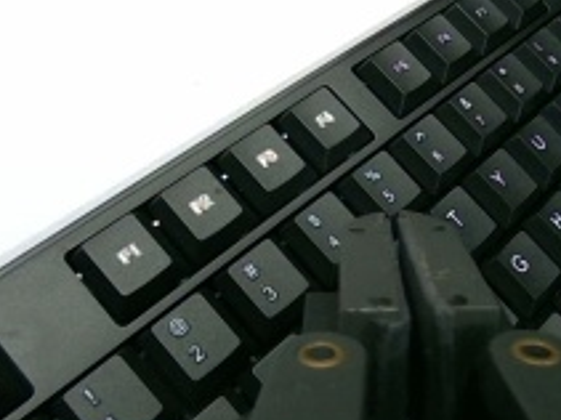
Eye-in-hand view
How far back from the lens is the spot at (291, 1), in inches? 7.4
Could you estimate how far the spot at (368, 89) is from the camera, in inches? 6.1
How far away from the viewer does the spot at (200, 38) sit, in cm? 17.6
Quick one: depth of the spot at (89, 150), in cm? 15.5
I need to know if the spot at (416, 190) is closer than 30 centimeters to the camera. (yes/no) yes
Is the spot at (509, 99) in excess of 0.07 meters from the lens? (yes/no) yes
